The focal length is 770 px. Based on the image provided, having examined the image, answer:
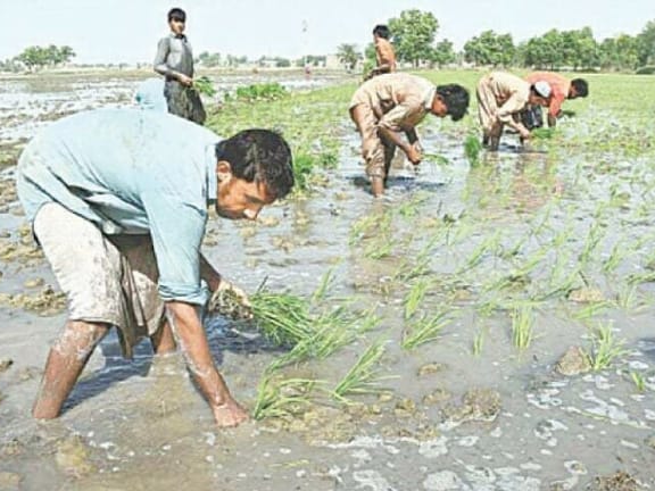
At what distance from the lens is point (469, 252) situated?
4862 millimetres

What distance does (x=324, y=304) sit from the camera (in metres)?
3.93

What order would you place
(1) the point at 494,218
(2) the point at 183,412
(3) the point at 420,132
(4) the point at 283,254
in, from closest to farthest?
(2) the point at 183,412 < (4) the point at 283,254 < (1) the point at 494,218 < (3) the point at 420,132

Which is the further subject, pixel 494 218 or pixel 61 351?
pixel 494 218

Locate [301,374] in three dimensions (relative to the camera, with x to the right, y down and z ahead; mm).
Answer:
(-104, 522, 3130)

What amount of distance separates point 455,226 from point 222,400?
3.34 metres

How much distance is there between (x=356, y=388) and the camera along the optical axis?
2931mm

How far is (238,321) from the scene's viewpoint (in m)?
3.57

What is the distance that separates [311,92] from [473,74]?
19215 millimetres

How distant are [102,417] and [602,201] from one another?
4.75 meters

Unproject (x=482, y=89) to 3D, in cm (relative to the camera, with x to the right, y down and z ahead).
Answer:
(182, -183, 907)

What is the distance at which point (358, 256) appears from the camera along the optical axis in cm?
485

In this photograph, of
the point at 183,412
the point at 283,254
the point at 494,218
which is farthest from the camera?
the point at 494,218

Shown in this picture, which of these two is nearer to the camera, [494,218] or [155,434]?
[155,434]

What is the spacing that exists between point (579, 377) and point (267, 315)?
129 cm

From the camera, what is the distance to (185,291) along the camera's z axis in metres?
2.30

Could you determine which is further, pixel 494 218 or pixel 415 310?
pixel 494 218

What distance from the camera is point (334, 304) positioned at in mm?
3942

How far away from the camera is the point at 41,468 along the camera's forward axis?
2380 millimetres

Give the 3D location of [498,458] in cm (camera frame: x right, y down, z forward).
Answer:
(55, 68, 249)

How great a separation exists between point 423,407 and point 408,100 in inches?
148

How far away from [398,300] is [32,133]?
10.2m

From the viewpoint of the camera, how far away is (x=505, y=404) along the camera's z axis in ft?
9.41
